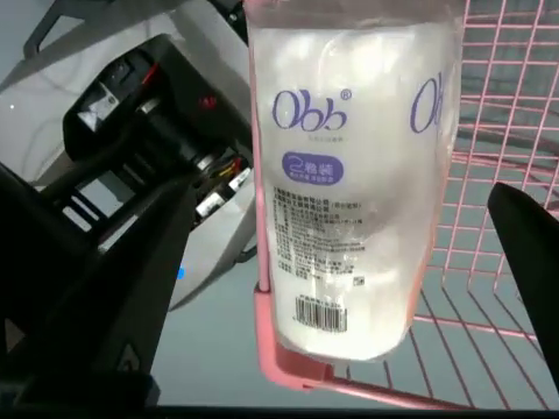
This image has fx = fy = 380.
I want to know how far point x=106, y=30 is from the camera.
658 mm

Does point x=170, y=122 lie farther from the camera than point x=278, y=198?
yes

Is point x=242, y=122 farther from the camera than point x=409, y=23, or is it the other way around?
point x=242, y=122

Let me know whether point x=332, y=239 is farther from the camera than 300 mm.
no

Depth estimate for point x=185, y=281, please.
877 mm

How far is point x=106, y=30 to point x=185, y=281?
513 mm

